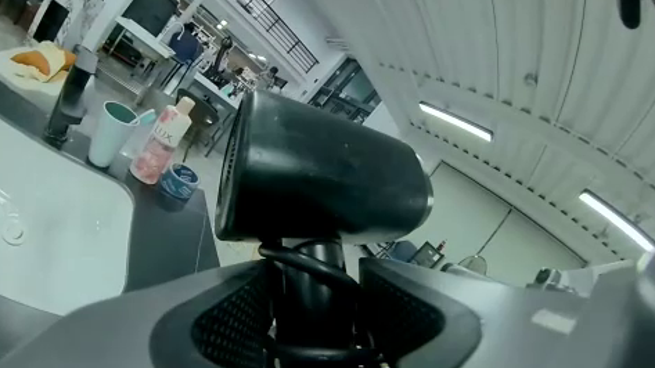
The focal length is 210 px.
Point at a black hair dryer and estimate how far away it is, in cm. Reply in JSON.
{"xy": [326, 175], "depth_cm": 9.8}
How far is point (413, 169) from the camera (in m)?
0.120
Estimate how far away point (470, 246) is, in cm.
314.5
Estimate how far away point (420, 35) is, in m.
2.163
